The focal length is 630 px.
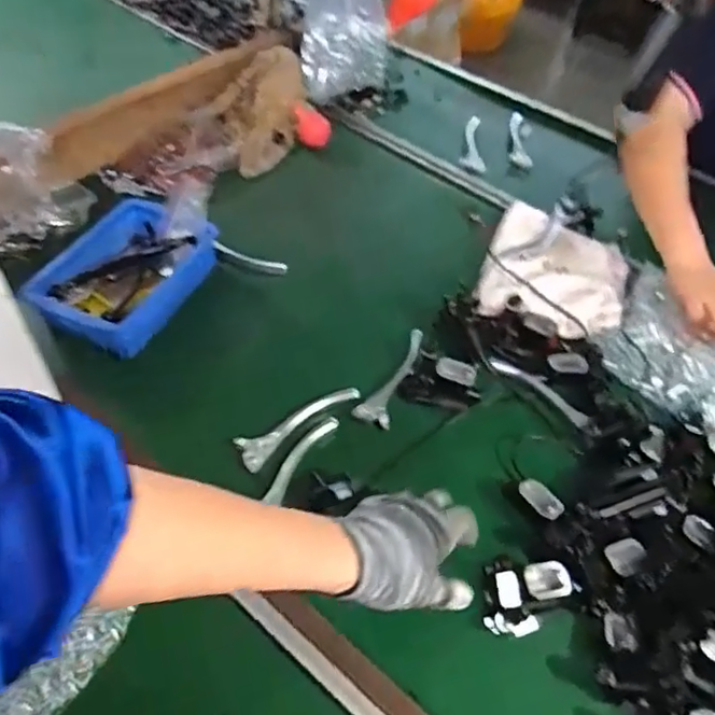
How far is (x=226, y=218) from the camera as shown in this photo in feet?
2.914

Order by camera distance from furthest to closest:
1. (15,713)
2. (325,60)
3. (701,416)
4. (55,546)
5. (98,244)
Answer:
1. (325,60)
2. (98,244)
3. (701,416)
4. (15,713)
5. (55,546)

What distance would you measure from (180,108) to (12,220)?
313 mm

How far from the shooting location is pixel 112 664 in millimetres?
516

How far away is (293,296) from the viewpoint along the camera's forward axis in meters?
0.812

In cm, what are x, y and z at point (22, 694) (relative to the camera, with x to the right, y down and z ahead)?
(-25.9, 26.0, 48.6)

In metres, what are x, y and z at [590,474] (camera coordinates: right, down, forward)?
(0.231, 0.116, 0.622)

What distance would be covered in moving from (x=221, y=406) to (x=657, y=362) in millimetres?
504

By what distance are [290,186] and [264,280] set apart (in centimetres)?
18.8

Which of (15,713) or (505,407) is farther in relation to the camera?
(505,407)

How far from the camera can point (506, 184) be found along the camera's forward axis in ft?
3.335

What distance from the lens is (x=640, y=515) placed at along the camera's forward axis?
59.4 centimetres

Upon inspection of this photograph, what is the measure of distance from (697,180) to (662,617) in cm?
64.6

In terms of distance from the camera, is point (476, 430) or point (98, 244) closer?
point (476, 430)

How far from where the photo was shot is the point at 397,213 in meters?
0.907

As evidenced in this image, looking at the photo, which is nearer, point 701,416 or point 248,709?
point 248,709

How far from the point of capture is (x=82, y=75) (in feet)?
3.761

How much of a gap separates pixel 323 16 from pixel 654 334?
2.370 feet

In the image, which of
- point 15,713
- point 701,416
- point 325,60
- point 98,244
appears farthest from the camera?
point 325,60

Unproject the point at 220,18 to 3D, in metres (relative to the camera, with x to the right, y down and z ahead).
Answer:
(-0.261, -0.645, 1.197)

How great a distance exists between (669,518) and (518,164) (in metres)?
0.626

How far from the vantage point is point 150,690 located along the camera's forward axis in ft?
1.665

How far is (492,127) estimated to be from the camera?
1.051m
